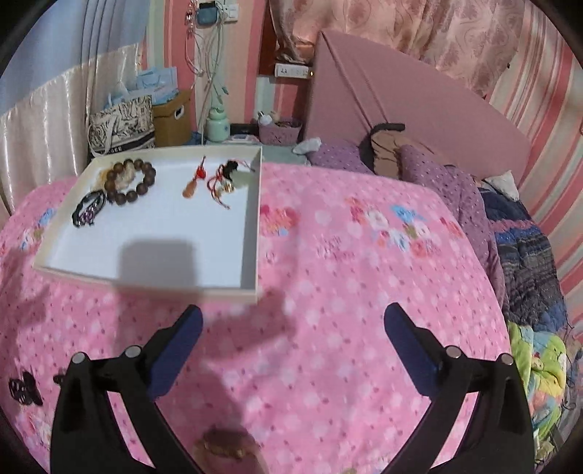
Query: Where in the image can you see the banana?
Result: I can't find the banana in this picture.
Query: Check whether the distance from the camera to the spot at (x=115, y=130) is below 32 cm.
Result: no
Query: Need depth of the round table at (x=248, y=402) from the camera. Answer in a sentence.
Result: I don't see a round table.
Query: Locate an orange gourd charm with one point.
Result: (x=191, y=186)
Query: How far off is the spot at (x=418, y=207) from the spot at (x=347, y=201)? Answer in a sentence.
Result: As the crow flies, the spot at (x=347, y=201) to the spot at (x=418, y=207) is 14.8 cm.
